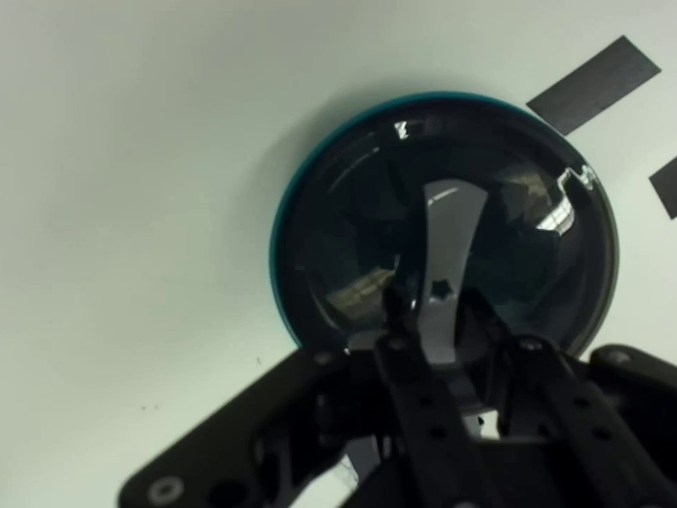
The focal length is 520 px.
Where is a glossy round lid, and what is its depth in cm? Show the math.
Location: (445, 202)
Endpoints: (277, 217), (613, 225)
Span in the image = √((613 − 277)² + (225 − 217)²) = 336 px
Real span ≈ 11.8 cm
Depth = focal length × real span ÷ span in the image = 520 × 11.8 ÷ 336 = 18.3 cm
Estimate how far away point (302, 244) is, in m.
0.187
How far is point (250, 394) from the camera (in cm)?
10.8
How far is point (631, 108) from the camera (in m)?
0.181
